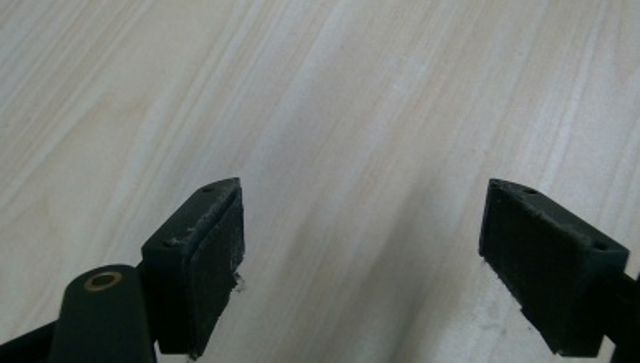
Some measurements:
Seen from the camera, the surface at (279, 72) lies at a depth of 14.8 cm.
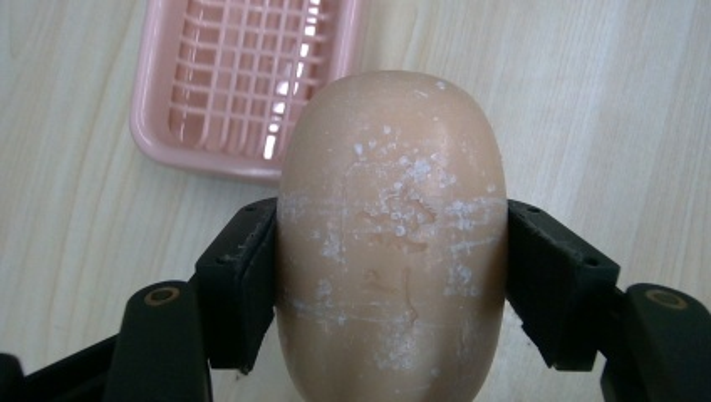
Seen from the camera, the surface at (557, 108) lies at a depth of 16.9 cm.
